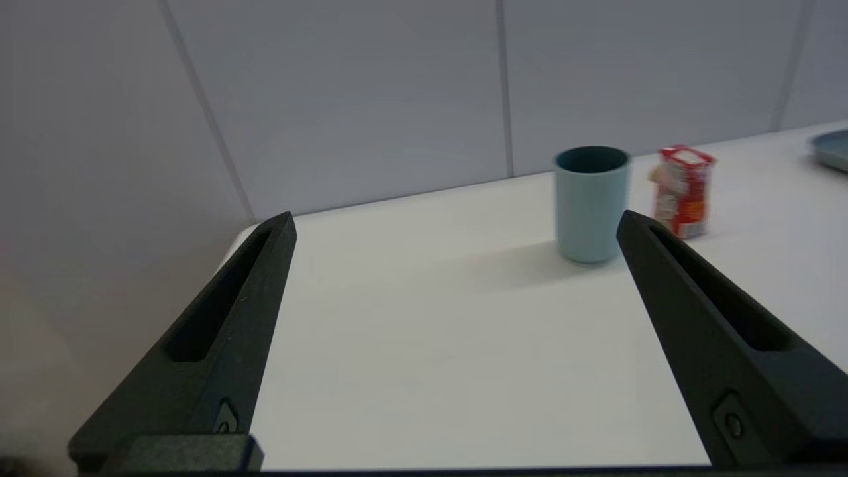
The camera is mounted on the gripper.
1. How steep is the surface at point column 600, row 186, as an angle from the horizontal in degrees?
83
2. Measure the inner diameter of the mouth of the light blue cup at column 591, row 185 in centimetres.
6.9
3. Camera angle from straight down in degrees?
60
